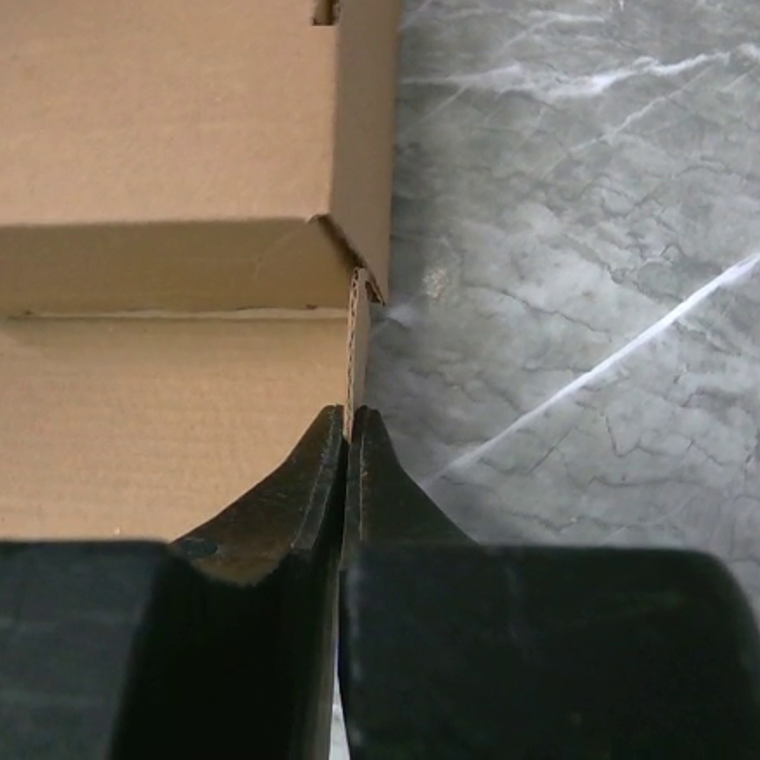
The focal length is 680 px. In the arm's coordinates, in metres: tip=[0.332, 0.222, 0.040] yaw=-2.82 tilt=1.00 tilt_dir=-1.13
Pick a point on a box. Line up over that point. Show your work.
Box: pixel (108, 141)
Where the gripper would land: (375, 424)
Gap right in the picture ≈ -0.032 m
Gap up in the picture ≈ 0.049 m
Picture right, in the arm's axes = (cos(yaw), sin(yaw)) = (cos(-2.82), sin(-2.82)) = (-0.949, -0.316)
Picture up, in the arm's axes = (-sin(yaw), cos(yaw)) = (0.316, -0.949)
Move = gap right * picture right + gap up * picture up = -0.032 * (-0.949, -0.316) + 0.049 * (0.316, -0.949) = (0.046, -0.036) m
Target = tip + move = (0.332, 0.222) + (0.046, -0.036) = (0.378, 0.186) m
Distance to move = sqrt(0.046^2 + (-0.036)^2) = 0.058 m
Already lined up (within 0.02 m)? 0.058 >= 0.02, so no
